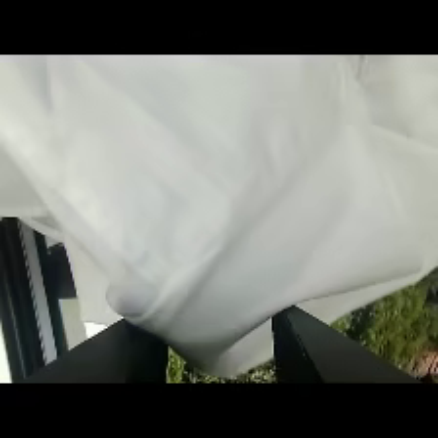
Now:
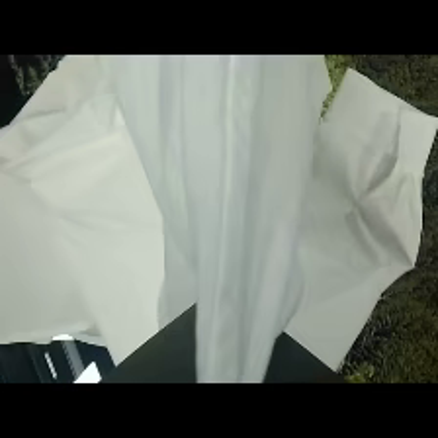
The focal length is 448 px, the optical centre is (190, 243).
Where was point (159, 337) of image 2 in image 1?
on the gripper
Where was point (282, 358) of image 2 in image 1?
on the gripper
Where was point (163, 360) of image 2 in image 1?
on the gripper
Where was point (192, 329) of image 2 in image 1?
on the gripper
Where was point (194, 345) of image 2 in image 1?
on the gripper
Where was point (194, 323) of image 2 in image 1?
on the gripper
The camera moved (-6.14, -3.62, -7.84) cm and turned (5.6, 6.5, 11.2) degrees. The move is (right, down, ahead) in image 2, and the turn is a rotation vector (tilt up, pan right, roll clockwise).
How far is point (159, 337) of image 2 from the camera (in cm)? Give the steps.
Same point in image 1: it moves with the camera, so can't triangulate
Depth ≈ 12.8 cm
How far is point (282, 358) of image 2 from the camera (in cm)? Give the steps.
Same point in image 1: it moves with the camera, so can't triangulate
Depth ≈ 11.3 cm
